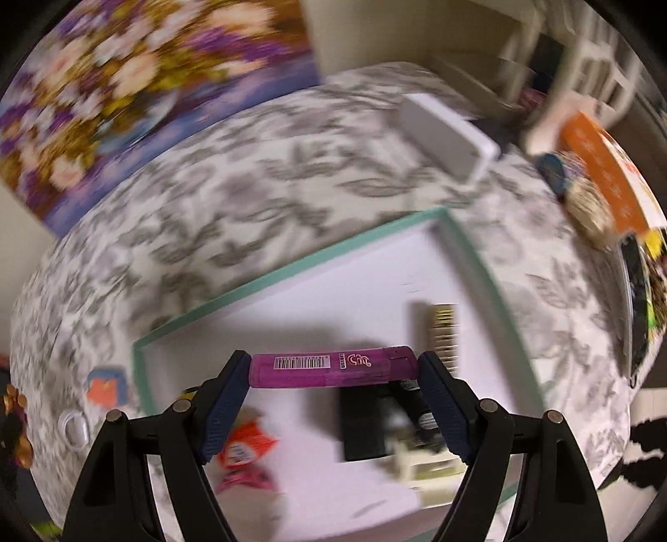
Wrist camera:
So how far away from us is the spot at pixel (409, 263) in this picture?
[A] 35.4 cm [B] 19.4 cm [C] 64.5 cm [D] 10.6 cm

[B] 19.4 cm

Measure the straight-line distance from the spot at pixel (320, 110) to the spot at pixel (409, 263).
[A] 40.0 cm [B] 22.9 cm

[B] 22.9 cm

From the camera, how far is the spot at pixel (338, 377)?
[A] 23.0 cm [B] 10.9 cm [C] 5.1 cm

[B] 10.9 cm

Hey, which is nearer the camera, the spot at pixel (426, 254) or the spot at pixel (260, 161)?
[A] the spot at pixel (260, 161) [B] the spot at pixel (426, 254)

[B] the spot at pixel (426, 254)

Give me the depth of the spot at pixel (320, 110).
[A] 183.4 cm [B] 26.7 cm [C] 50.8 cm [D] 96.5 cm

[B] 26.7 cm

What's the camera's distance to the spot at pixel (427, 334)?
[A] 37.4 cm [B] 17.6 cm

[B] 17.6 cm

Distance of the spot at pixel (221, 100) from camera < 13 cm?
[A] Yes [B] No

[B] No

